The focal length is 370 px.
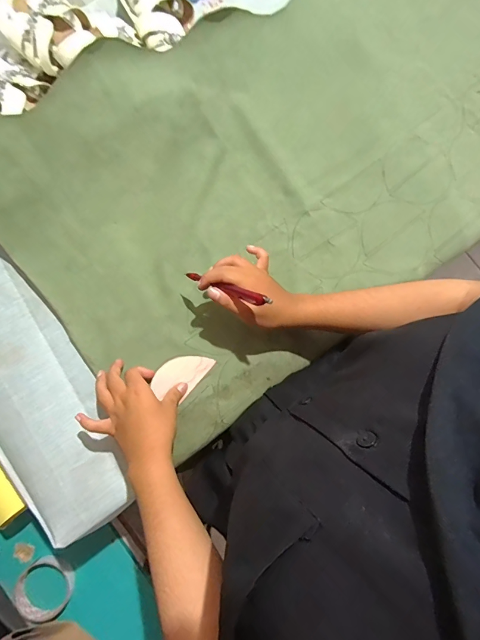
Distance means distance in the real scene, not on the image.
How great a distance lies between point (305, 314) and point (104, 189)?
0.34m

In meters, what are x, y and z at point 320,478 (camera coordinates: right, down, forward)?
(0.048, 0.094, 0.221)

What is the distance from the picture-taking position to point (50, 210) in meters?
0.52

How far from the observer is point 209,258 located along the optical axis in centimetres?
54.3

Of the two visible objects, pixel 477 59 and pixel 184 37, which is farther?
pixel 477 59

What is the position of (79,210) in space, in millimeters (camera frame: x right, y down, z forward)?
(-230, -156, 530)

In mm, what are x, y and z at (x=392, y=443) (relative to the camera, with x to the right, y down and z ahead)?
(86, 70, 210)

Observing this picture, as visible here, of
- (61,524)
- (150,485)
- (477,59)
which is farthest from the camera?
(477,59)

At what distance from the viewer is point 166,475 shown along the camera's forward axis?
38.8 cm

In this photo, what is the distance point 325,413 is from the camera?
26.4 centimetres

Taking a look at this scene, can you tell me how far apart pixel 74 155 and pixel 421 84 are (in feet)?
1.82

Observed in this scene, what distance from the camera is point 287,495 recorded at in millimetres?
227

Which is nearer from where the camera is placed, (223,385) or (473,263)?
(223,385)

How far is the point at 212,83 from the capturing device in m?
0.56

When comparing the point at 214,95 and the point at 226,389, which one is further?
the point at 214,95

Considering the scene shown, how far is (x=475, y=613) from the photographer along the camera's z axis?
0.437ft

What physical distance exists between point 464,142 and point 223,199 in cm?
39.5

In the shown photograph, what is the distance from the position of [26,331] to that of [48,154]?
0.24 metres

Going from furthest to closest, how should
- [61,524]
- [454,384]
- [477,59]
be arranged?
[477,59], [61,524], [454,384]

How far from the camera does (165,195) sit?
54.6 centimetres

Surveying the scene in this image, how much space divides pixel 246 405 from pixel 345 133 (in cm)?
44.8

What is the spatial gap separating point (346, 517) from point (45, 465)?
0.42 meters

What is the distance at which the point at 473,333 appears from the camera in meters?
0.25
